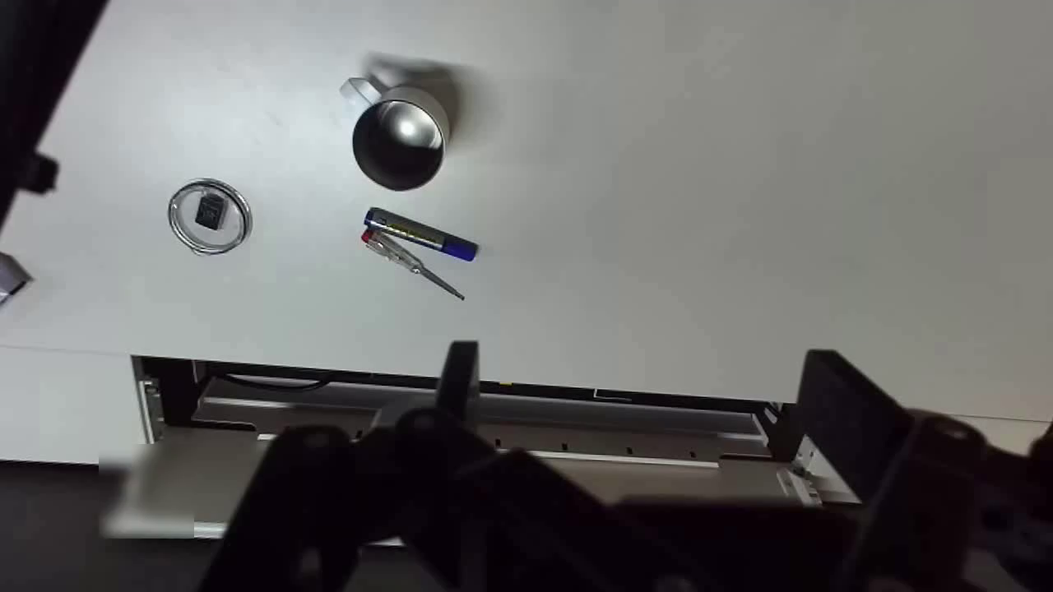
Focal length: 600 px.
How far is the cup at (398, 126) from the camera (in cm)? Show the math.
True size ~ 9.8 cm
Opposite edges: (390, 88), (412, 188)
Apparent size = sqrt((412 - 390)**2 + (188 - 88)**2) = 102 px
Depth = focal length * true size / apparent size = 600 * 9.8 / 102 = 57.6 cm
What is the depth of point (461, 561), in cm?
10.0
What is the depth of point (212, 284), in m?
0.705
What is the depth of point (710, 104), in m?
0.657
